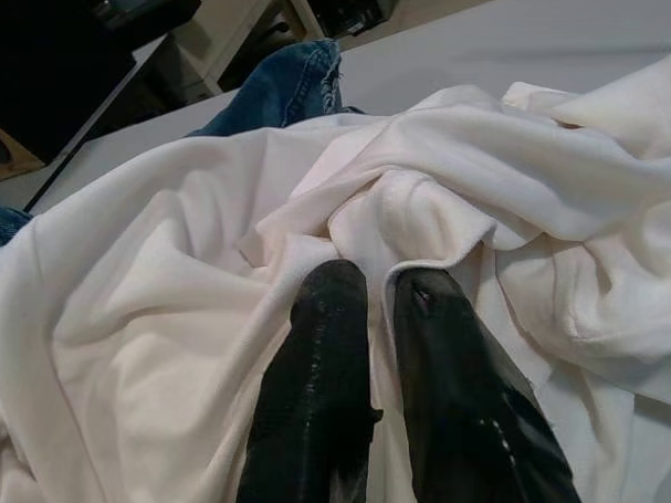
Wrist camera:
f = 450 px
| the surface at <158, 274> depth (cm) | 10.8 |
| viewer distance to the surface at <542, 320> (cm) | 10.7 |
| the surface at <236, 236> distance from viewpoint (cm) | 13.1 |
